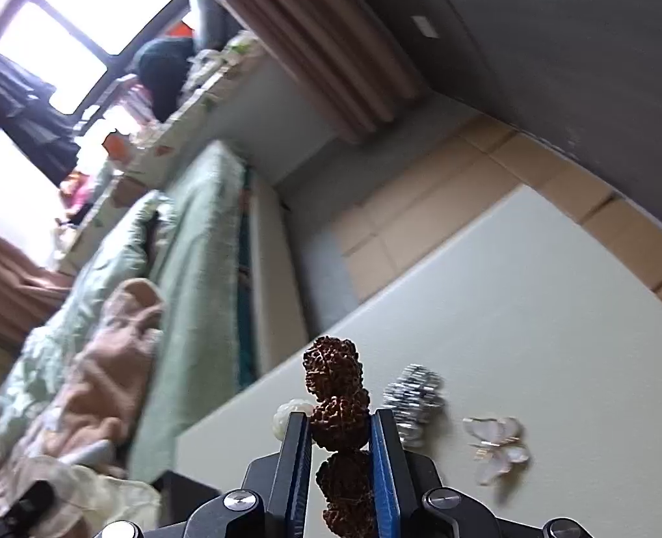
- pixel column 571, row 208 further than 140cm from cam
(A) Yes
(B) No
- B
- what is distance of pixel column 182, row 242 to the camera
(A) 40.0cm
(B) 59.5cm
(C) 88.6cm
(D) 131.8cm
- C
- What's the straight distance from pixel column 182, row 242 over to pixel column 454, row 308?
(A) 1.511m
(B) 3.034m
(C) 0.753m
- C
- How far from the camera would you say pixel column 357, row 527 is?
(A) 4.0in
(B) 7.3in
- A
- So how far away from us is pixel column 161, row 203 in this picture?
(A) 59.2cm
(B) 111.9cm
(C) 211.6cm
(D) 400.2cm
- B
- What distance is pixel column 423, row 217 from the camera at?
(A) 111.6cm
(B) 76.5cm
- A
